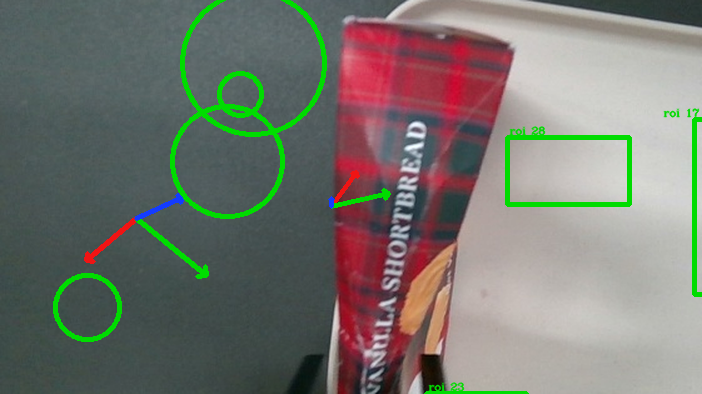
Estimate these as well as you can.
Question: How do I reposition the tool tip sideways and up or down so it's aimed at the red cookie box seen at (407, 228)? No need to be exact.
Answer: You'd go 1 cm right and 6 cm up.

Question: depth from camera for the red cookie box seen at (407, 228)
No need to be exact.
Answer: It's about 11 cm away.

